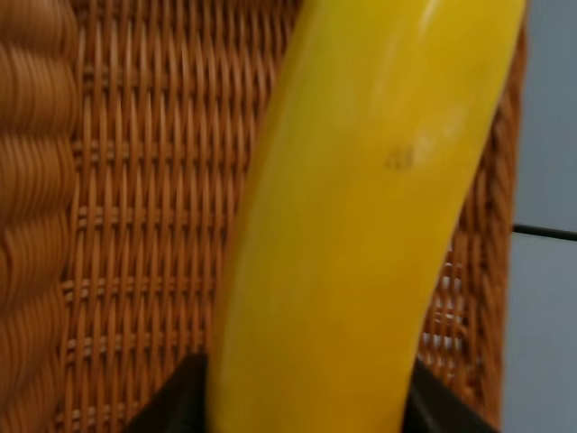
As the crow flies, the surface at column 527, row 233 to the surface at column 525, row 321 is 2.6 inches.
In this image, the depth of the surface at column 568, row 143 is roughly 16.2 inches.
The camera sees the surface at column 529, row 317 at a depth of 16.3 inches.
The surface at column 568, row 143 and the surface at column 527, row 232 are 2.9 inches apart.
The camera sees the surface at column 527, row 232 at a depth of 16.2 inches.
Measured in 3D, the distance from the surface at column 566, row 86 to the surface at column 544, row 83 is 0.8 inches.
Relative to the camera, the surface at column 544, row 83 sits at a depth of 15.7 inches.
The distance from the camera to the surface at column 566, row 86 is 16.0 inches.
